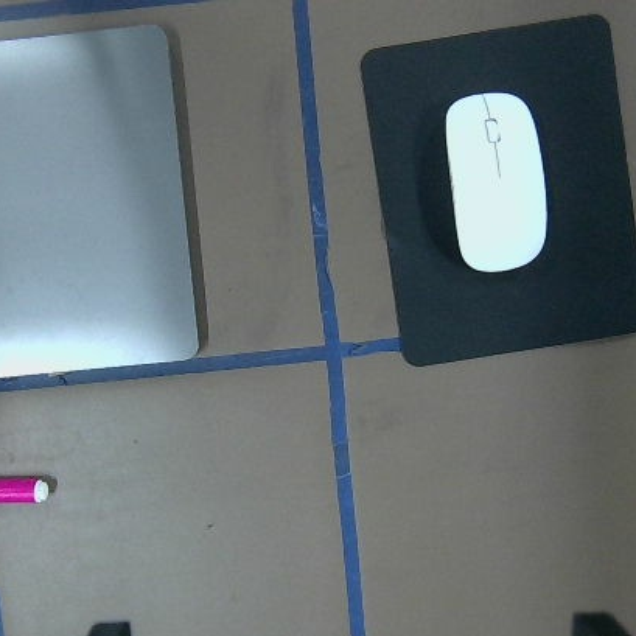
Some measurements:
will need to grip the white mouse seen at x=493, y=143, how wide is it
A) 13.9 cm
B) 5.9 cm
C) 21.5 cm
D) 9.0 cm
B)
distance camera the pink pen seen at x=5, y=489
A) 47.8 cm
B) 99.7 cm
A)
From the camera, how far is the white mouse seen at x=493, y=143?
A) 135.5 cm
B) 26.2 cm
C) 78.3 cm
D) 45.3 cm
D)
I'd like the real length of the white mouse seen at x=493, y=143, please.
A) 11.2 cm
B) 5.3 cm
A)
